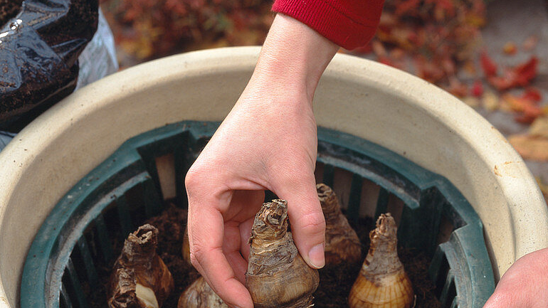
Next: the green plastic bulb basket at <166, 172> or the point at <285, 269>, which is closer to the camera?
the point at <285, 269>
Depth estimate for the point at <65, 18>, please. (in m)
0.756 m
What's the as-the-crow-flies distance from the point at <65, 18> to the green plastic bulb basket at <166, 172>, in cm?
16.2 cm
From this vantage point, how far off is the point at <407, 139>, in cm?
80.4 cm
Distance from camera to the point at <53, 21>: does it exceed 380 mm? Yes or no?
yes
